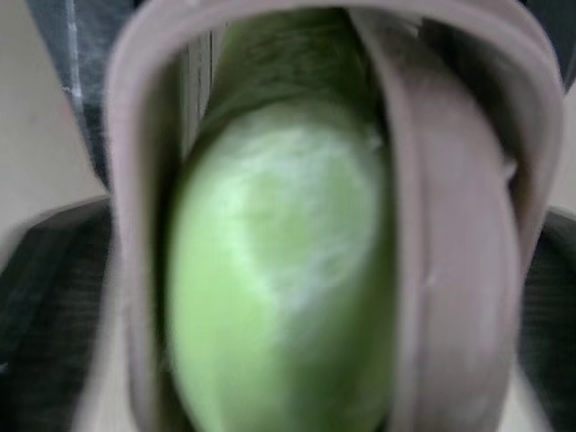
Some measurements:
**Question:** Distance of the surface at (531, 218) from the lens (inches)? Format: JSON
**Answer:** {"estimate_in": 2.6}

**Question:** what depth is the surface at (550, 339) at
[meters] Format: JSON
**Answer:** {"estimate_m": 0.072}

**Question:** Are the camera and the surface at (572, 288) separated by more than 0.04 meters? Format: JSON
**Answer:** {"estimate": true}

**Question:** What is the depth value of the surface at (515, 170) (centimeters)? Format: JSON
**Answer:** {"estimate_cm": 6.4}

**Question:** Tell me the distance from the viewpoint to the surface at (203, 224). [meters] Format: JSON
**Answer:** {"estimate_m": 0.052}

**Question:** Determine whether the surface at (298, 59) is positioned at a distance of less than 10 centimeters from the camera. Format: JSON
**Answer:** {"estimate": true}

